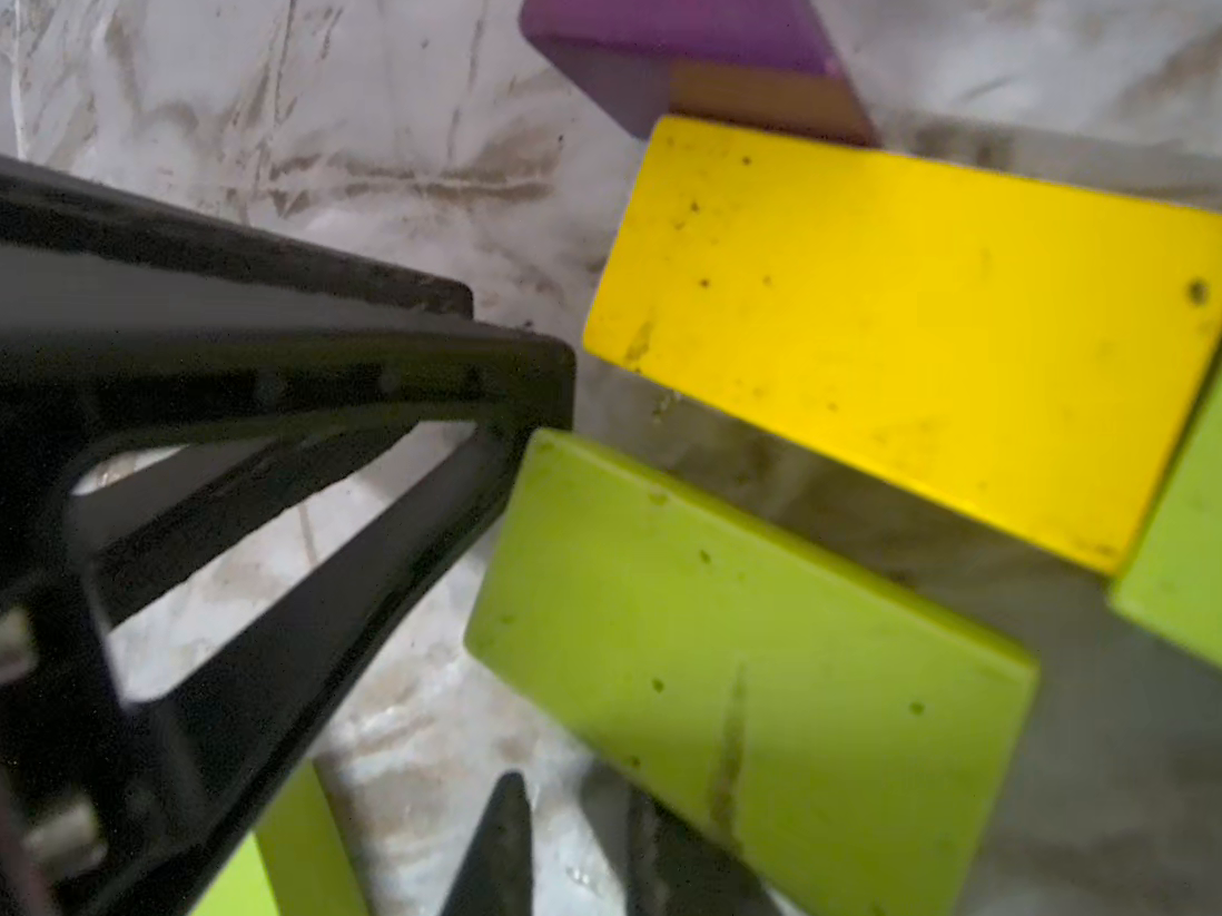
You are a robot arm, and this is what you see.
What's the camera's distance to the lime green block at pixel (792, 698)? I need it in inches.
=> Approximately 3.0 inches.
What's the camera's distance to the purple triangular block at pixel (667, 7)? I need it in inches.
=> Approximately 3.0 inches.
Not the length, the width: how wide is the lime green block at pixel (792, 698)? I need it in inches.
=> Approximately 1.2 inches.
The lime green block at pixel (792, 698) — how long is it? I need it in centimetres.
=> Approximately 5.8 centimetres.
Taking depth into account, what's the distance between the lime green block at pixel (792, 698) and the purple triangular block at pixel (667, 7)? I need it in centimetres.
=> Approximately 6.7 centimetres.
